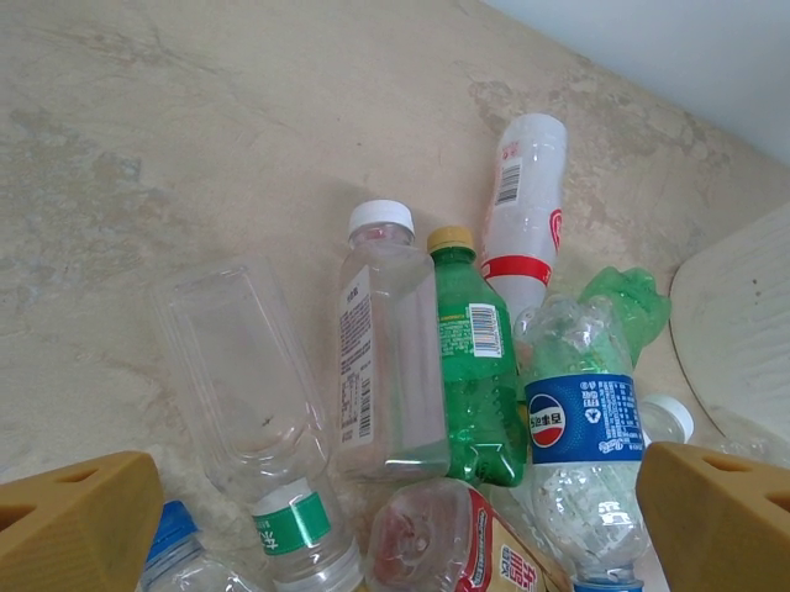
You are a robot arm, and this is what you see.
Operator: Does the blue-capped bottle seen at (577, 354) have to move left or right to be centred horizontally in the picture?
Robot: left
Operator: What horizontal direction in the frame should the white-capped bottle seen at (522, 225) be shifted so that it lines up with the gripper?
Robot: left
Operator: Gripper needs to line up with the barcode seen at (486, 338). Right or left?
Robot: right
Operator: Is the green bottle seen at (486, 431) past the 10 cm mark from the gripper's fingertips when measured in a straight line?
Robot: yes
